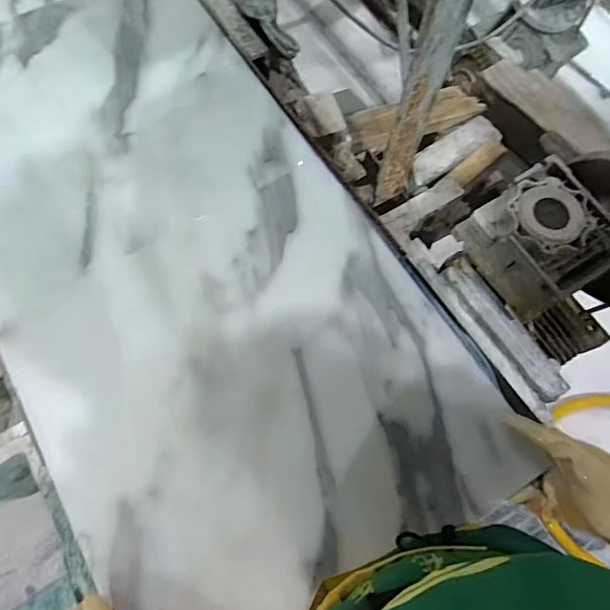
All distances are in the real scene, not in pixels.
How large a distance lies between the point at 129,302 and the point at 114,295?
22 mm

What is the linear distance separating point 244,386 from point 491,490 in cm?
27.9

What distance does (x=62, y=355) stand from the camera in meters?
0.52

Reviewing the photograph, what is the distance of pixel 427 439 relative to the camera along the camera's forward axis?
51.8 centimetres

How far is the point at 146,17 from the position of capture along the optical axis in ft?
2.31

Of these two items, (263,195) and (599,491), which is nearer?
(599,491)

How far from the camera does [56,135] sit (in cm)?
63.4

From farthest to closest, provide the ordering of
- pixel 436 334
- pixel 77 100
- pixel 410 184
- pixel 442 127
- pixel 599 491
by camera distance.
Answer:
1. pixel 442 127
2. pixel 410 184
3. pixel 77 100
4. pixel 436 334
5. pixel 599 491

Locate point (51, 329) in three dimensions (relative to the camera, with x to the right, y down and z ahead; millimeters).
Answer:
(-290, 28, 529)

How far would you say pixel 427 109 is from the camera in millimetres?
546

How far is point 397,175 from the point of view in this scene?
25.89 inches

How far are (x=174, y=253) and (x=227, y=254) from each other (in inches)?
2.56

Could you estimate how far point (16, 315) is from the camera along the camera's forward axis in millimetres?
532

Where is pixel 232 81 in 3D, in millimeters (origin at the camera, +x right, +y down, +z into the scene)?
(-105, -316, 665)

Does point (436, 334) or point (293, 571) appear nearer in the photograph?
point (293, 571)

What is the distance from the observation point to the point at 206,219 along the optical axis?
0.59 metres

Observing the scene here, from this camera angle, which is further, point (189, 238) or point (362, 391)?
point (189, 238)

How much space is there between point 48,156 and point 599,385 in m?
1.59

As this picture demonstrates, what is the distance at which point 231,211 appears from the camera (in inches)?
23.60

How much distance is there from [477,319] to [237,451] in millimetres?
335

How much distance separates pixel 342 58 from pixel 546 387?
59.12 inches

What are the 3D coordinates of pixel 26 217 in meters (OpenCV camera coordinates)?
(-0.355, -0.111, 0.585)

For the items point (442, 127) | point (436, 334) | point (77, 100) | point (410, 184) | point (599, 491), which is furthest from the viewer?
point (442, 127)
